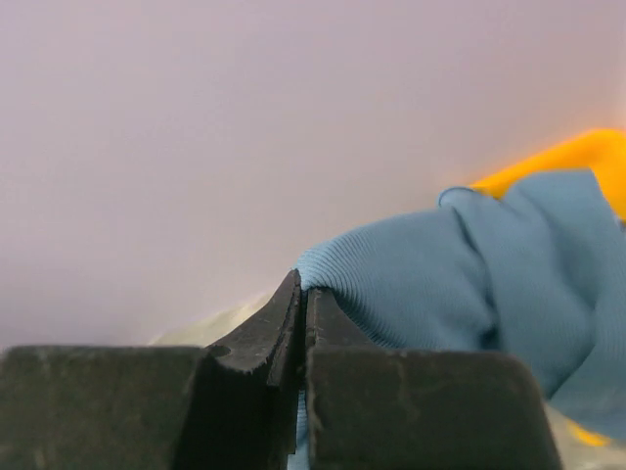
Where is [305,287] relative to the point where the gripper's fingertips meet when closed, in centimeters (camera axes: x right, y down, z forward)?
(0.0, -0.1, -2.4)

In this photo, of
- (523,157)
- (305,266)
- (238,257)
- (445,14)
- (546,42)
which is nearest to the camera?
(305,266)

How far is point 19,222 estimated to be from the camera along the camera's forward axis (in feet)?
1.776

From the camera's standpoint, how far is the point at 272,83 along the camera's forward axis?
1.425 feet

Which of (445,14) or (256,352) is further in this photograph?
(445,14)

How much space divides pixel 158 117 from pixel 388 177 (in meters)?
0.323

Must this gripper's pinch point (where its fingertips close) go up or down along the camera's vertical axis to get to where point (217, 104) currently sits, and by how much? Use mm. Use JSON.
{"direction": "up", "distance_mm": 168}

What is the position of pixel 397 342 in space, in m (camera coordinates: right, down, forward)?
(0.030, 0.043, 0.151)

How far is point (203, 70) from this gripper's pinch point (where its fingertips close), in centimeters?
34.7

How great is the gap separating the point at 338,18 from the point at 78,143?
33.5 cm

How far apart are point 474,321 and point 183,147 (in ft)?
1.372

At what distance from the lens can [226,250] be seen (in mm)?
656

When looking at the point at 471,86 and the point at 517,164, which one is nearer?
the point at 471,86

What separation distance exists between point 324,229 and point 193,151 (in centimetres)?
25.1

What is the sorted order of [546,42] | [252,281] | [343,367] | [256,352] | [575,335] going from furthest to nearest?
1. [252,281]
2. [546,42]
3. [575,335]
4. [256,352]
5. [343,367]

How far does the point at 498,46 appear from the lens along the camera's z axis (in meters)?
0.437

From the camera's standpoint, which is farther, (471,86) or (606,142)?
(606,142)

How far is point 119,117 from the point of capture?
440mm

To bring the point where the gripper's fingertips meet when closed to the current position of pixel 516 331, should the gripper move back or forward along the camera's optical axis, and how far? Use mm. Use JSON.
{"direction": "forward", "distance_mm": 43}

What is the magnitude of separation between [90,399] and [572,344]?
8.89 inches

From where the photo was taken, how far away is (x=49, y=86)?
15.83 inches

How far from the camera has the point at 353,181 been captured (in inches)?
22.53

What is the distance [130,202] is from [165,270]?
0.174 meters

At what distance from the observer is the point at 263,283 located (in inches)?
29.62

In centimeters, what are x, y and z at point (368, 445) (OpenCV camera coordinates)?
(0.4, 1.6, 2.9)

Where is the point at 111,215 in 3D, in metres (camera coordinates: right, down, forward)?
(-0.304, -0.025, 0.556)

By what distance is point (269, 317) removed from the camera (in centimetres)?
9.7
